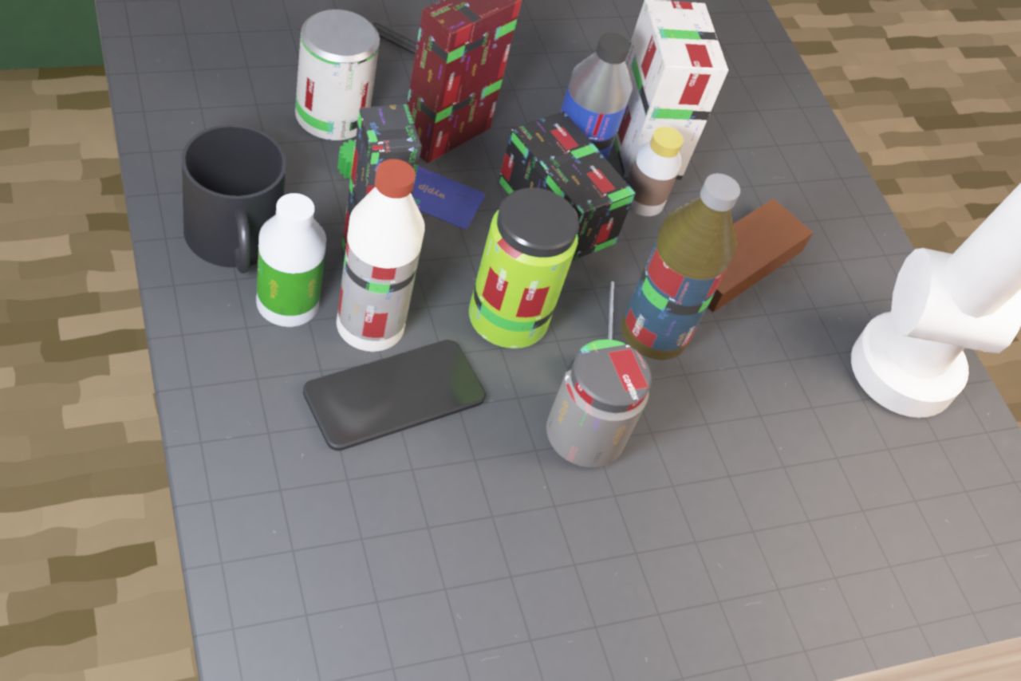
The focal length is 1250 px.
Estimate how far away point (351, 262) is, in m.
1.03
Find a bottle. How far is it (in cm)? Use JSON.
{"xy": [655, 171], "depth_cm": 122.3}
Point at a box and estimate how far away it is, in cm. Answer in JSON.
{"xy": [670, 77], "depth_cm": 119.2}
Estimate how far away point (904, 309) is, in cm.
112.4
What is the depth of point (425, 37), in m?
1.16
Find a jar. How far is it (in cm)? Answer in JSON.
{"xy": [523, 267], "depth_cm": 104.4}
